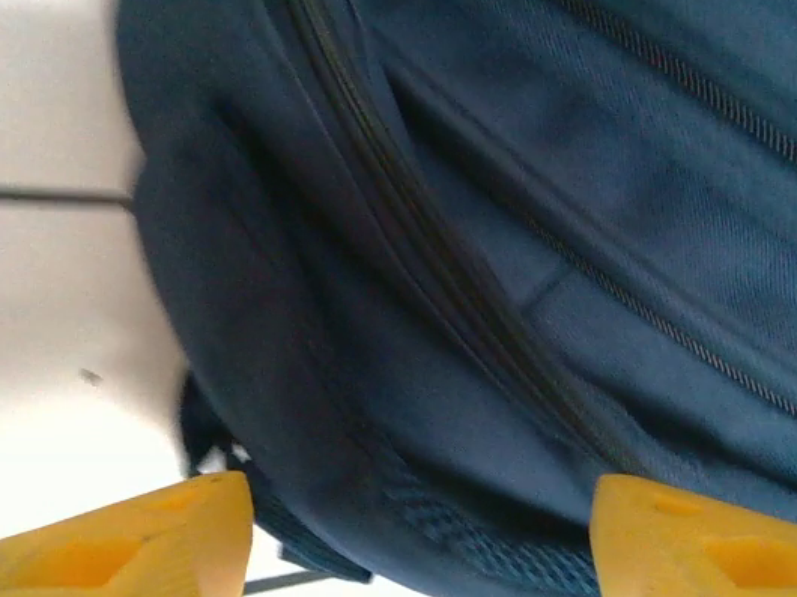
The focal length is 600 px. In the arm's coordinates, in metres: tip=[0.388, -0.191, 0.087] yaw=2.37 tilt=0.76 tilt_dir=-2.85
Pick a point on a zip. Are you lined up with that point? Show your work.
Zip: at (493, 322)
Where the gripper would land if lowered straight down: (355, 479)
Error right in the image ≈ 0.023 m
Error up in the image ≈ 0.032 m
Image right, in the arm's axes = (cos(yaw), sin(yaw)) = (cos(2.37), sin(2.37)) = (-0.717, 0.697)
Image up, in the arm's axes = (-sin(yaw), cos(yaw)) = (-0.697, -0.717)
Move = error right · image right + error up · image up = 0.023 · (-0.717, 0.697) + 0.032 · (-0.697, -0.717) = (-0.039, -0.007) m
Target = tip + move = (0.388, -0.191) + (-0.039, -0.007) = (0.349, -0.198) m
Length of the move = √((-0.039)² + (-0.007)²) = 0.040 m
Lined up (within 0.02 m)? 0.040 ≥ 0.02, so no
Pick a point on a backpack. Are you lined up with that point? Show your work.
Backpack: at (516, 209)
Where the gripper would land if lowered straight down: (355, 479)
Error right in the image ≈ 0.038 m
Error up in the image ≈ 0.062 m
Image right, in the arm's axes = (cos(yaw), sin(yaw)) = (cos(2.37), sin(2.37)) = (-0.717, 0.697)
Image up, in the arm's axes = (-sin(yaw), cos(yaw)) = (-0.697, -0.717)
Move = error right · image right + error up · image up = 0.038 · (-0.717, 0.697) + 0.062 · (-0.697, -0.717) = (-0.070, -0.018) m
Target = tip + move = (0.388, -0.191) + (-0.070, -0.018) = (0.318, -0.209) m
Length of the move = √((-0.070)² + (-0.018)²) = 0.072 m
Lined up (within 0.02 m)? 0.072 ≥ 0.02, so no
